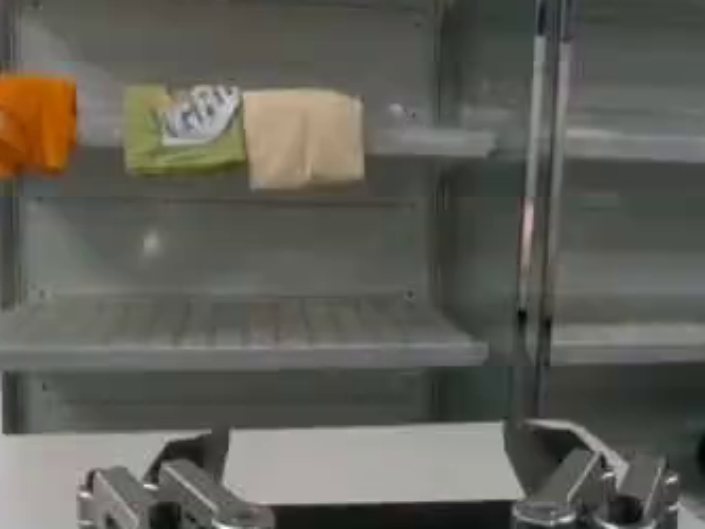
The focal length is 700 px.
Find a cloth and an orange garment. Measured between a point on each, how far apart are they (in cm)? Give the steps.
Cloth: at (301, 123), depth ≈ 113.5 cm
Orange garment: at (11, 113), depth ≈ 106.2 cm
Offset across the image ≈ 43.7 cm
Depth offset = 113.5 - 106.2 = 7.3 cm
Straight-line distance = √(offset across the image² + depth offset²) = √(43.7² + 7.3²) = 44.3 cm
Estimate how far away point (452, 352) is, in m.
1.237
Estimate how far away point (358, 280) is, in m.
1.571
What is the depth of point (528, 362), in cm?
113.8
